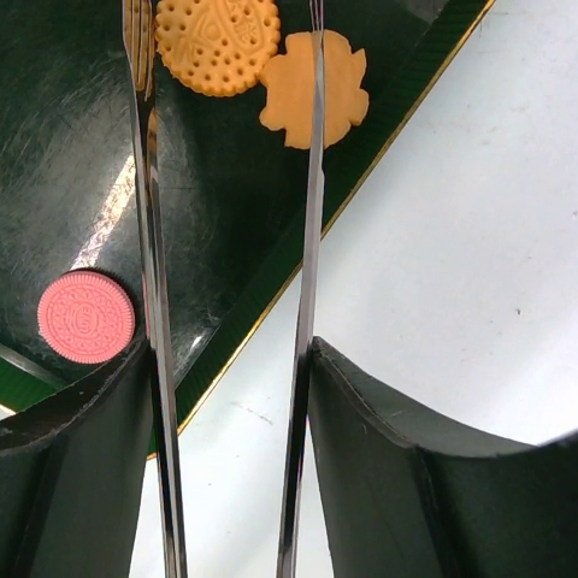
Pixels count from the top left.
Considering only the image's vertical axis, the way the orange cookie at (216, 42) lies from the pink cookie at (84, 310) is up.
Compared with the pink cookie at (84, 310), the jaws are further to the right in the image.
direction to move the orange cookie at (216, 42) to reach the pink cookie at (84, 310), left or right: left
